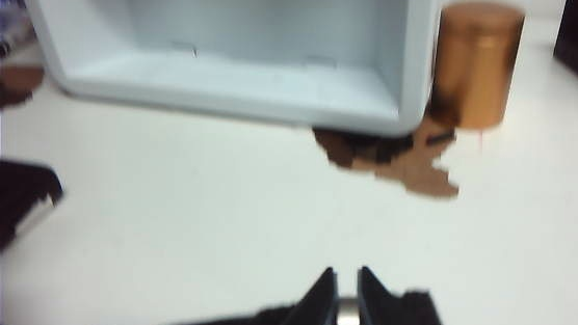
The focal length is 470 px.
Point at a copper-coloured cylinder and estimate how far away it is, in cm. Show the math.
Pixel: (479, 32)
Edge pixels: (460, 128), (485, 2)
Apparent size = √((485 − 460)² + (128 − 2)²) = 128 px
Actual size ≈ 7.3 cm
Depth = focal length × actual size ÷ apparent size = 470 × 7.3 ÷ 128 = 26.8 cm
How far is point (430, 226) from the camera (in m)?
0.218
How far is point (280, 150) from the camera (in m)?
0.271
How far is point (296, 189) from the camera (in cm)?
24.2
